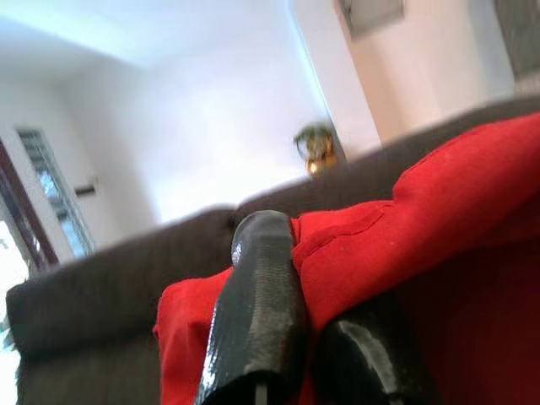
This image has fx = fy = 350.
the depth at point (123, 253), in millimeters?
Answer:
813
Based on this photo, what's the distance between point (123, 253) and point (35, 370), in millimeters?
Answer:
391
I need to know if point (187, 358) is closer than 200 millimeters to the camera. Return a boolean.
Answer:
true
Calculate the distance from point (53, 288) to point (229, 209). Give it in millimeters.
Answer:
489
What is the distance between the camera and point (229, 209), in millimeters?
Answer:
787
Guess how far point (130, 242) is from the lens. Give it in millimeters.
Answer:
828
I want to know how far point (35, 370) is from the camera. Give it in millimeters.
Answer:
859
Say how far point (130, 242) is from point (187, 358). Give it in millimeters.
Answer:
815
